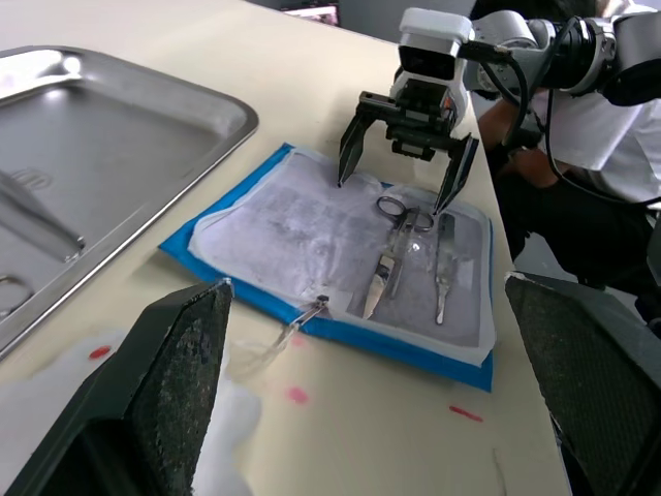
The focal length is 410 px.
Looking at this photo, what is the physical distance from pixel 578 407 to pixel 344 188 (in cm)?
26.6

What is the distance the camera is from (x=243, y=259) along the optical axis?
0.24m

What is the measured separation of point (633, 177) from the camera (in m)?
0.89

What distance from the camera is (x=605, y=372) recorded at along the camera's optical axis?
0.215ft

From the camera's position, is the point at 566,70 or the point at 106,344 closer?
the point at 106,344

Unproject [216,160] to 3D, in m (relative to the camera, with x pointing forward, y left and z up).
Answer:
(0.306, 0.087, 0.066)

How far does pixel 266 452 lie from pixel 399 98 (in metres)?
0.27

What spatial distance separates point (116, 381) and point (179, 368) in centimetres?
1.2

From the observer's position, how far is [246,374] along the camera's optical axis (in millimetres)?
188

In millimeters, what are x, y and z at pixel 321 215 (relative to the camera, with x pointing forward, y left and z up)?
(291, 7, 23)

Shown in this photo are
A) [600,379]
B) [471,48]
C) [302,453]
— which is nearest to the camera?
[600,379]

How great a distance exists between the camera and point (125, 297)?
20.2 centimetres

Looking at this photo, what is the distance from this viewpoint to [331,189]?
321mm

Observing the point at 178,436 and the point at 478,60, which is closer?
the point at 178,436

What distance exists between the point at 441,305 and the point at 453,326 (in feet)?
0.05

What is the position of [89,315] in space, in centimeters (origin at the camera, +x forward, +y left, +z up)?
(18.9, 11.4, -3.2)

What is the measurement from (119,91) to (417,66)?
0.871 feet

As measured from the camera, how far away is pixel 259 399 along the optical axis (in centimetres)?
18.0

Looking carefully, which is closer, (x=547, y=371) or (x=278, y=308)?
(x=547, y=371)

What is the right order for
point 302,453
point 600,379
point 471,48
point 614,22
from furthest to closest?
point 614,22 → point 471,48 → point 302,453 → point 600,379

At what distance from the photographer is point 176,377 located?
0.224 ft

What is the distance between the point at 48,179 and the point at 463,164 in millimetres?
286

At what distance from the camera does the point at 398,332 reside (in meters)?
0.21
